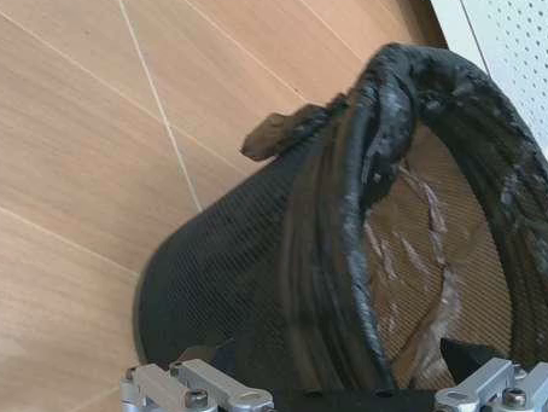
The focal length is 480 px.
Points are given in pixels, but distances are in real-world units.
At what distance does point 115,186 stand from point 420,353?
0.291m

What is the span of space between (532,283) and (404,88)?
19.9cm

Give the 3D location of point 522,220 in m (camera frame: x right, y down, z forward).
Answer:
(0.183, 0.010, 0.339)

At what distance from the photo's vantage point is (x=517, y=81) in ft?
2.254

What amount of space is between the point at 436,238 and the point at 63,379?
1.004ft

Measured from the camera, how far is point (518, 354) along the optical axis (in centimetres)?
32.2

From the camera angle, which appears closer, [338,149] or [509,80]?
[338,149]

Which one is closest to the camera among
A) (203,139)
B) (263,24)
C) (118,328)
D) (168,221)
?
(118,328)

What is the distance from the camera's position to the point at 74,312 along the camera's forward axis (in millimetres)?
369

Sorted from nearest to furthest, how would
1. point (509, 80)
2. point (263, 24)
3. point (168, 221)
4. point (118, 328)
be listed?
point (118, 328), point (168, 221), point (263, 24), point (509, 80)

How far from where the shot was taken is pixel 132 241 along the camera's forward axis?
16.29 inches

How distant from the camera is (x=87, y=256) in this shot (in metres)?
0.388

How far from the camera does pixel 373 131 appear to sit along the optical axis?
0.209 metres

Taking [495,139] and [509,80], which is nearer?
[495,139]

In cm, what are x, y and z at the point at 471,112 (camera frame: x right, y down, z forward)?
(13.2, -6.2, 31.4)

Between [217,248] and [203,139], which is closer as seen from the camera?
[217,248]

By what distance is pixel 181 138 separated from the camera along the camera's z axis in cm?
47.5

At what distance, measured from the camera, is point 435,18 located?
88.4 cm

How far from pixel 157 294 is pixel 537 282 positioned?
27.8 centimetres

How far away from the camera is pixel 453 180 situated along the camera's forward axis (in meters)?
0.360

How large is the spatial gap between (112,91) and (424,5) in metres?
0.644

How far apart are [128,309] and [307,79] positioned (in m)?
0.366

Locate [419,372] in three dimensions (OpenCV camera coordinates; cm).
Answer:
(11.5, 13.2, 36.0)
